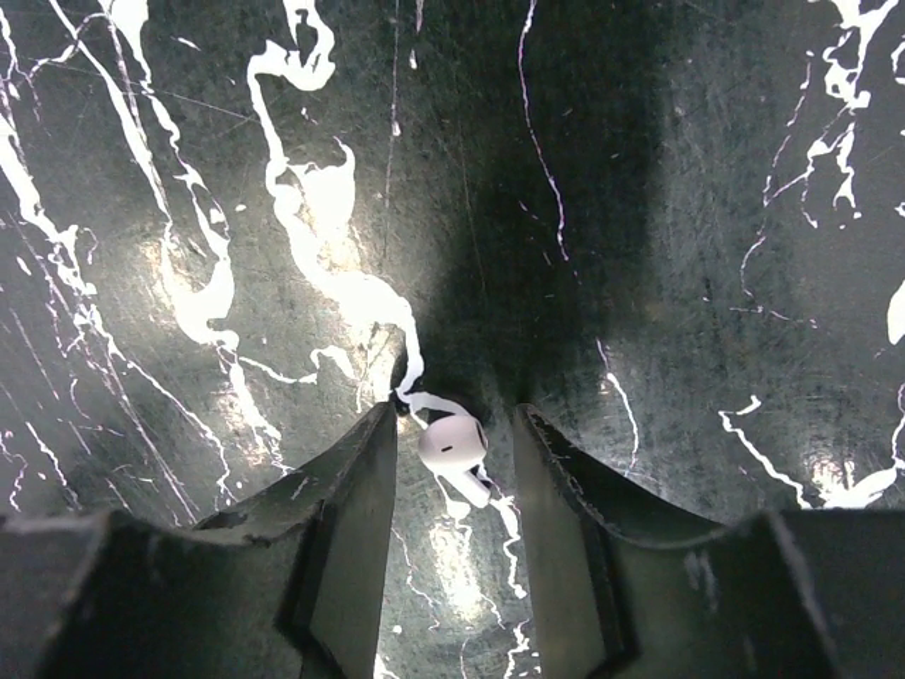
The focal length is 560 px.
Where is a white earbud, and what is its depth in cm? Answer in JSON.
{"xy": [454, 442], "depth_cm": 14.8}
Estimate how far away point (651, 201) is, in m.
0.125
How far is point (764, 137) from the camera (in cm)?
11.7
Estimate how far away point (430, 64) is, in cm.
11.8
